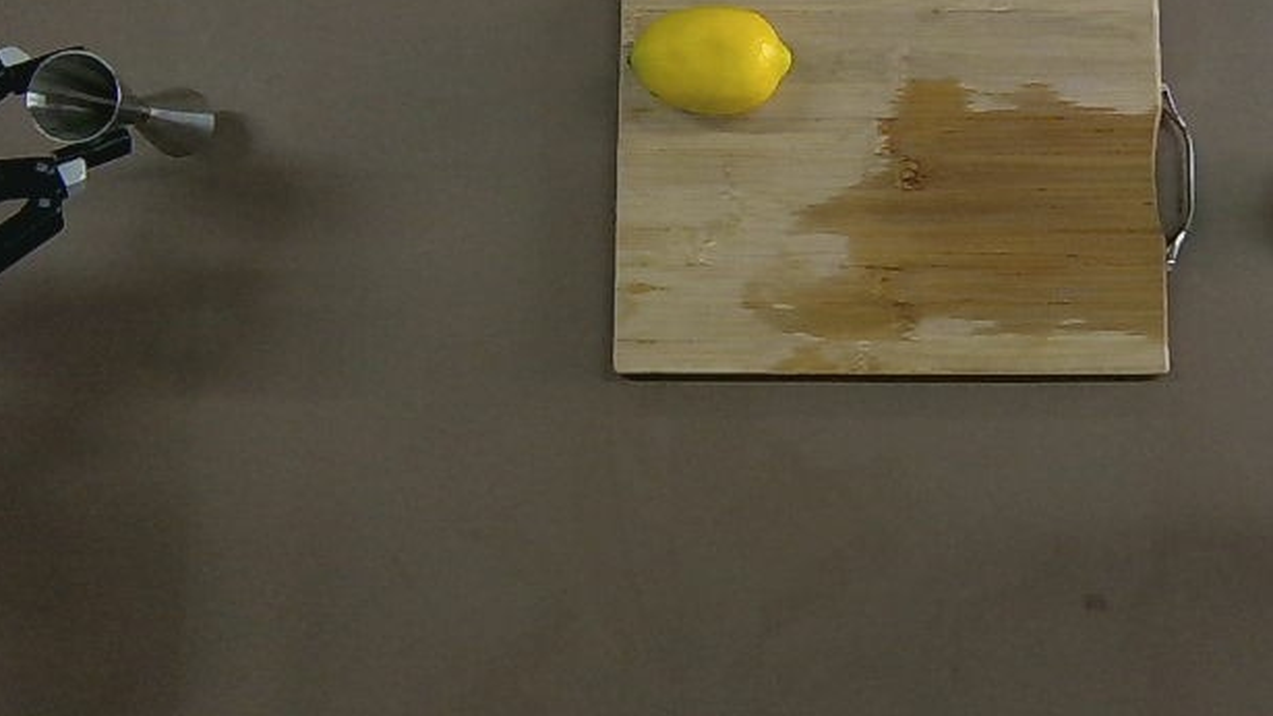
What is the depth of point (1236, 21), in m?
0.898
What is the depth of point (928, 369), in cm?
85.6
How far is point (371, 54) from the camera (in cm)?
89.0
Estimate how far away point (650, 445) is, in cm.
86.0
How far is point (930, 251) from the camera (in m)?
0.860
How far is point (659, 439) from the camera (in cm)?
86.0
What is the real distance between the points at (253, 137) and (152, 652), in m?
0.309
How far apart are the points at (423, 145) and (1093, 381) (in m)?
0.440
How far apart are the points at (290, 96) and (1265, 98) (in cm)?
61.2
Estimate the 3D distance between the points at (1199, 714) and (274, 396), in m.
0.587
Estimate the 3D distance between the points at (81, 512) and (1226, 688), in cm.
69.3
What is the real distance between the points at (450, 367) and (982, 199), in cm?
33.9
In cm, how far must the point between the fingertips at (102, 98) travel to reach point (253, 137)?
12.7
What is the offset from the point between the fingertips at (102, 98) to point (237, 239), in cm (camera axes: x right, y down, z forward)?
2.4, 7.8, 11.1
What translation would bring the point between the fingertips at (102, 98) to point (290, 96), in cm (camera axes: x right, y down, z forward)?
4.9, -1.1, 13.1
